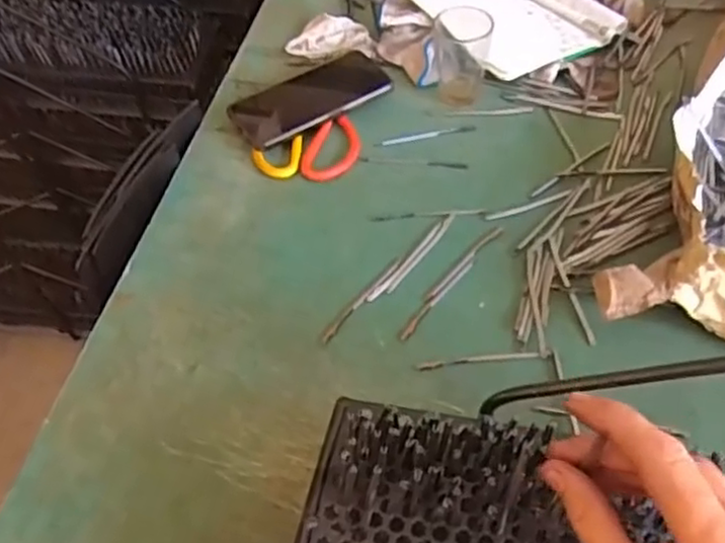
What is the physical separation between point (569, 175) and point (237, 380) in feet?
1.16

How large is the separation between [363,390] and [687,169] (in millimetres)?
318

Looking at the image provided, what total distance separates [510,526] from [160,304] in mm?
350

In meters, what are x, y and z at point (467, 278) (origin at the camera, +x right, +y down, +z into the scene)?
(0.088, 0.006, 0.586)

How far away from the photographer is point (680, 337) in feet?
1.73

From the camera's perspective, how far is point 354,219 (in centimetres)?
63.2

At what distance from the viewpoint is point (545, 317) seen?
0.55 m

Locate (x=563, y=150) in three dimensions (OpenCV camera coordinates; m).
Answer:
(0.192, -0.116, 0.669)

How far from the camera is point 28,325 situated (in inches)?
52.48

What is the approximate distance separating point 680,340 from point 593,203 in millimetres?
152

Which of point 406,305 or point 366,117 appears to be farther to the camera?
point 366,117

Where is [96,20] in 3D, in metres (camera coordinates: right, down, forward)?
(-0.404, -0.381, 1.061)

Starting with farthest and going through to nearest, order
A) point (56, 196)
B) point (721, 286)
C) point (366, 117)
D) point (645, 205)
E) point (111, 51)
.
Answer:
point (56, 196) → point (111, 51) → point (366, 117) → point (645, 205) → point (721, 286)

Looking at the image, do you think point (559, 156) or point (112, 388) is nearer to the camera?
point (112, 388)

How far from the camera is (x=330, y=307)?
57.1 centimetres

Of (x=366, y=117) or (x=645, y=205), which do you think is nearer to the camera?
(x=645, y=205)

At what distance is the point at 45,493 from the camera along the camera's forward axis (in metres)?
0.48

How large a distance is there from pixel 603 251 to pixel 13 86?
939 millimetres

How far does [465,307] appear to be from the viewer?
22.33 inches

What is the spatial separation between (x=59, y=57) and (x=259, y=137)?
53.8 centimetres

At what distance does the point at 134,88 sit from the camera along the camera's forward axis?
1074 mm

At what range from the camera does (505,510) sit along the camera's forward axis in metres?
0.37

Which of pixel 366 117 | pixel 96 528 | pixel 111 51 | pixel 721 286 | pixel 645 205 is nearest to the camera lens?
pixel 96 528
